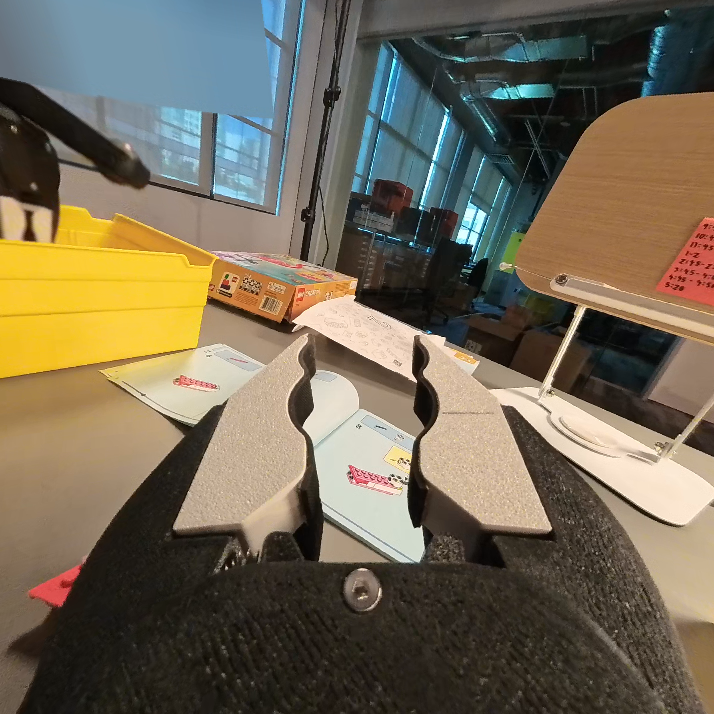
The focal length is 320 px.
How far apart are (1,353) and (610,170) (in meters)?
0.598

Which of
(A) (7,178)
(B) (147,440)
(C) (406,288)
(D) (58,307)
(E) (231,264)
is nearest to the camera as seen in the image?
(B) (147,440)

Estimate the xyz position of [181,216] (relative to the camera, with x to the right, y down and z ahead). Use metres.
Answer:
(-1.485, -1.187, 2.829)

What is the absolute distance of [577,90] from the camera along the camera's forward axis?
3612mm

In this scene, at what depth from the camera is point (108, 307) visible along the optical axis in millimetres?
269

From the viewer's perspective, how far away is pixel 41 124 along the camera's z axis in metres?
0.267

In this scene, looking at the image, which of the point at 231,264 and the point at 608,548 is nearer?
the point at 608,548

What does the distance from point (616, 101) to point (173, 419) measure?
537.0 cm

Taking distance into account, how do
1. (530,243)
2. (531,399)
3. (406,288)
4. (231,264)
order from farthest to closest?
1. (406,288)
2. (231,264)
3. (531,399)
4. (530,243)

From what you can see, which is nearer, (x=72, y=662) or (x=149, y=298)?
(x=72, y=662)

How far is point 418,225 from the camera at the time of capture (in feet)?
14.719

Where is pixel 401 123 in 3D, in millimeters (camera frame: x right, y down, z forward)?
(610, -3129, 4425)

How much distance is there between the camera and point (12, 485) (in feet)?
0.560

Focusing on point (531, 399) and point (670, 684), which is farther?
point (531, 399)

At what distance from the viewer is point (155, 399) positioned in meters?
0.261

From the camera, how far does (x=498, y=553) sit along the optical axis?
0.189 feet

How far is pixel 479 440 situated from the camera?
80 millimetres

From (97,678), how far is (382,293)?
4.516m

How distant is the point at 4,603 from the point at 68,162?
3.057 m

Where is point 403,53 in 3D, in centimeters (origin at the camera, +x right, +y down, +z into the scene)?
(53.7, -339.6, 372.1)

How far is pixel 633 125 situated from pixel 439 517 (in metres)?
0.511

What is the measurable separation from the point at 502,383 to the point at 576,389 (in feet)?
8.845

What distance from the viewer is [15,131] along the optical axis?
26.6cm
